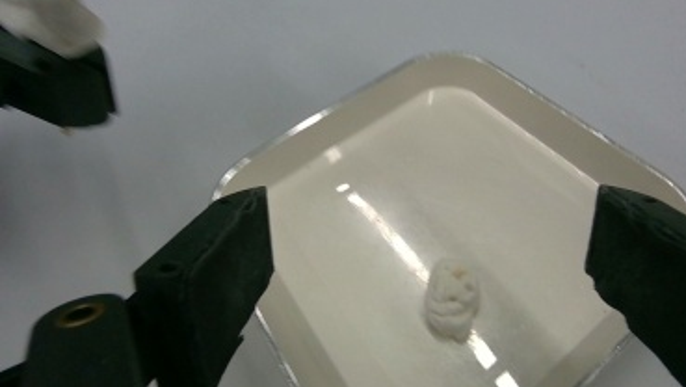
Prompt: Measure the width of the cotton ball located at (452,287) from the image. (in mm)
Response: 17 millimetres

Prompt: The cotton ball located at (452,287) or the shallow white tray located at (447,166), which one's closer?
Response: the cotton ball

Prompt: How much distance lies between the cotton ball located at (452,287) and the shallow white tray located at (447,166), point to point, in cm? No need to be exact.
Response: 6 centimetres

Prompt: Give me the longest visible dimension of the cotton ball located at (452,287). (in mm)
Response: 25 millimetres

